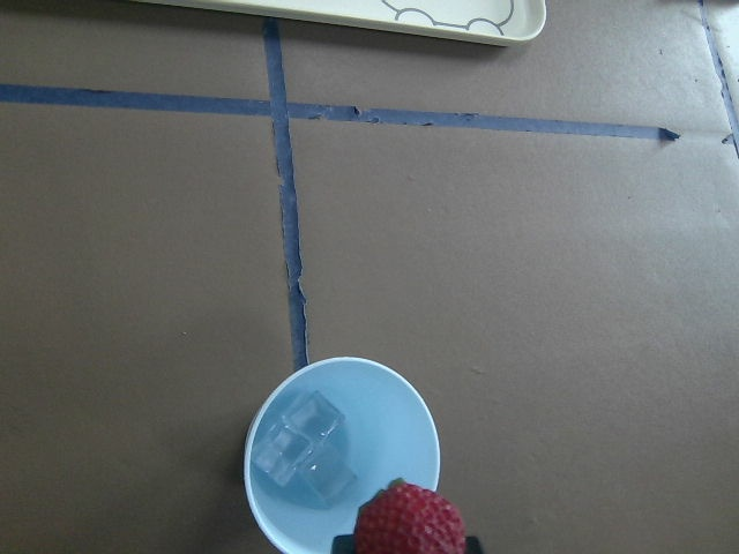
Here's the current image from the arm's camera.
**Question:** Could you tell me how far apart pixel column 666, row 466 and pixel column 498, row 331 really are?
**Answer:** Somewhere around 0.153 m.

**Question:** Give me the range from the camera to pixel column 417, row 32.
**Answer:** Roughly 0.358 m from the viewpoint.

**Question:** Depth reading at pixel column 576, row 144?
**Answer:** Roughly 0.393 m from the viewpoint.

**Question:** Depth to pixel column 72, row 178, please.
**Answer:** The depth is 0.271 m.

